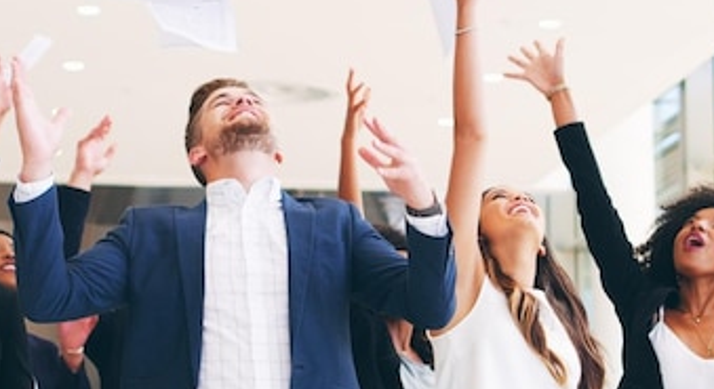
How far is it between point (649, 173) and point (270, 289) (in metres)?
11.5

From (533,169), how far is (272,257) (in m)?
11.7

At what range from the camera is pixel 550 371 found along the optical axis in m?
4.89

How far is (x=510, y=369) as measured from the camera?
4.87 m

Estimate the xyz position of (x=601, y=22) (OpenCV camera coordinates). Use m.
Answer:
(1.30, -0.92, 11.17)

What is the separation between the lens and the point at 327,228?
4337 mm

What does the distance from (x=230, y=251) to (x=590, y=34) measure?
737 cm

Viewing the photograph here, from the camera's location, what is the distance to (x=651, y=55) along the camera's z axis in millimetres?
11964

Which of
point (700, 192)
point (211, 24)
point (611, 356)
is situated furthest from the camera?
point (611, 356)

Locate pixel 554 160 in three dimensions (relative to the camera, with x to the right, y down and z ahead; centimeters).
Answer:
(147, -25, 1562)

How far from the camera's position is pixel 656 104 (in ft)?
65.6

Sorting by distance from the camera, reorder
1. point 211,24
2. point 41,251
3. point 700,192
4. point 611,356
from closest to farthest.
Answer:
point 41,251
point 211,24
point 700,192
point 611,356

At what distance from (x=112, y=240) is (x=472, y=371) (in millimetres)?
963

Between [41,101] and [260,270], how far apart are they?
30.6 ft

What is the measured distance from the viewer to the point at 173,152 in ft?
49.9

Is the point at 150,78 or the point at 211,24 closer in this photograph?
the point at 211,24

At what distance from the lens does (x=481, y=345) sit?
192 inches

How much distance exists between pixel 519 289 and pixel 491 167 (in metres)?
10.9

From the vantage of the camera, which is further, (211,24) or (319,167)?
(319,167)

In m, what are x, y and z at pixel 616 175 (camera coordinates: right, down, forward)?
(1.88, -0.14, 15.31)

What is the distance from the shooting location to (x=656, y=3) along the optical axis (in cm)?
1079

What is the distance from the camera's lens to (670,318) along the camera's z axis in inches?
222

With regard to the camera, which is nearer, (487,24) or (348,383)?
(348,383)
